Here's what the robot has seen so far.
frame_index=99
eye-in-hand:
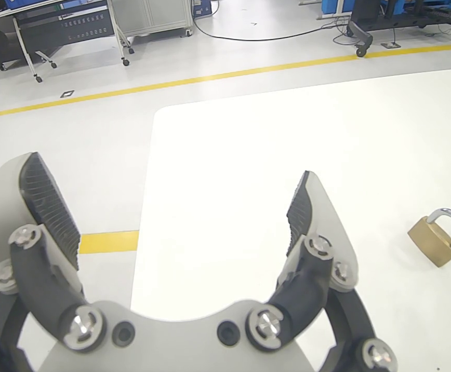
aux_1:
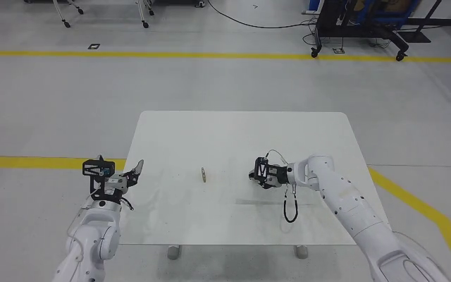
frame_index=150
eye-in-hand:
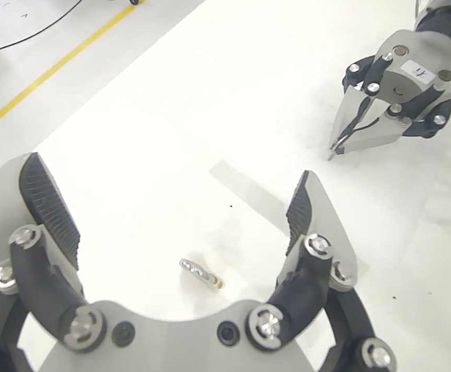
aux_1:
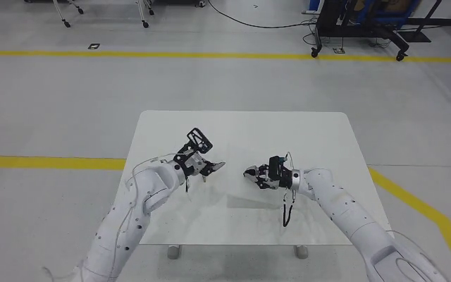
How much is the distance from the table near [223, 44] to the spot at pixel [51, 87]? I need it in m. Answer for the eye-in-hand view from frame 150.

1.81 m

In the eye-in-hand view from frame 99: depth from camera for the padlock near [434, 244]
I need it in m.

0.28 m

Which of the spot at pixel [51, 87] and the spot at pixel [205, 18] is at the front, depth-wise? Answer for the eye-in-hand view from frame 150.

the spot at pixel [205, 18]

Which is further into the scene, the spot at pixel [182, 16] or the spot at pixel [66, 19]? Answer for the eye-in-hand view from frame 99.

the spot at pixel [182, 16]

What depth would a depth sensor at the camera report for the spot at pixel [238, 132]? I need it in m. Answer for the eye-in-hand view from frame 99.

0.44 m

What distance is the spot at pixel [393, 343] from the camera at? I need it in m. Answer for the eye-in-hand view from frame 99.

0.25 m

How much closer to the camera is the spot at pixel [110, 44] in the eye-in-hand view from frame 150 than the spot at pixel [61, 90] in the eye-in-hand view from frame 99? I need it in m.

0.58 m

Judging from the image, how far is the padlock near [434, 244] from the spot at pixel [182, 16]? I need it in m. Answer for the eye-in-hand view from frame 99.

3.39 m

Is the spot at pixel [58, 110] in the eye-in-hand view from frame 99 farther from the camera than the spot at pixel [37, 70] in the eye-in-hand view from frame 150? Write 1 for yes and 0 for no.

1

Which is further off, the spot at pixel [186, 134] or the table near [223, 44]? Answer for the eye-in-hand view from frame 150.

the table near [223, 44]

